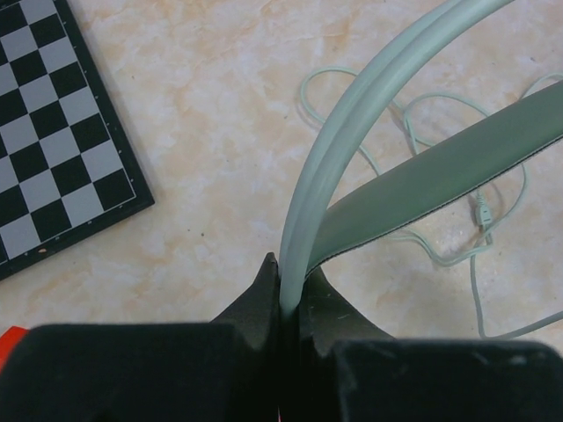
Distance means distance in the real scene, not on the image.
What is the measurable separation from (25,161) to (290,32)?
0.326m

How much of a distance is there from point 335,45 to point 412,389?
0.457 meters

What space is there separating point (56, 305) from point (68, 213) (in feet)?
0.318

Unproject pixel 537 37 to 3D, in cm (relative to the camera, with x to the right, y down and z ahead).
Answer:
(29.4, -19.9, 42.1)

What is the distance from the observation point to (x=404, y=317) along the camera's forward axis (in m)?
0.372

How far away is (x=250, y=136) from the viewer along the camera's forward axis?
421mm

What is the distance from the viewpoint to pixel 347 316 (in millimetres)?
84

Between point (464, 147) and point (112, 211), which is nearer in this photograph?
point (464, 147)

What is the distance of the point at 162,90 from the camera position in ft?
1.444

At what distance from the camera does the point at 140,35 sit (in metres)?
0.457

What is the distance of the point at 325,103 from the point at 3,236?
0.366 metres

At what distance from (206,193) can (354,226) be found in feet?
1.073

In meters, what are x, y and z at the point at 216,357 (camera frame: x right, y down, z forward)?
(-0.006, 0.013, 0.035)

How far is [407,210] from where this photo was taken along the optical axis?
10.0cm

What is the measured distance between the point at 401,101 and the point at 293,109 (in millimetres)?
121

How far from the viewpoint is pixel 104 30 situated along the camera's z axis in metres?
0.462

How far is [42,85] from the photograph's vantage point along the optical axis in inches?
16.87

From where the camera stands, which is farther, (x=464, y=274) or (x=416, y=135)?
(x=416, y=135)

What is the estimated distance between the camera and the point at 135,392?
1.32 inches

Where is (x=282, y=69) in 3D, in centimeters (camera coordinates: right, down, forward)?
(0.2, -16.2, 43.5)

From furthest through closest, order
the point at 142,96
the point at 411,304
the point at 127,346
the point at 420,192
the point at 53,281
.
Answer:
the point at 142,96, the point at 53,281, the point at 411,304, the point at 420,192, the point at 127,346

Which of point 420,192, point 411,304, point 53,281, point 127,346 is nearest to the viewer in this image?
point 127,346
